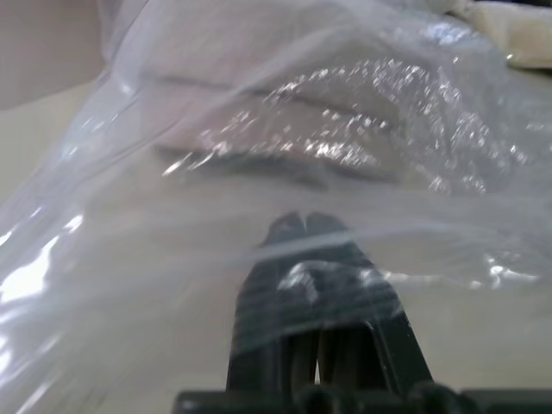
What depth does the camera see the spot at (87, 350) at in inches? A rough figure will do. Just the number.
5
Given the spot at (486, 12) and the spot at (355, 337), return the one closer to the camera.
spot at (355, 337)
what is distance of the spot at (297, 398) to the camera
(Unit: inches) A rough figure will do. Just the number.
2
If you measured from the camera, would the spot at (537, 65) or the spot at (406, 323) be closer?
spot at (406, 323)
I need the actual distance from the spot at (364, 401) to the spot at (537, 65), not the on-screen one. (Unit: inches) A rough figure will do. Just the number.
15
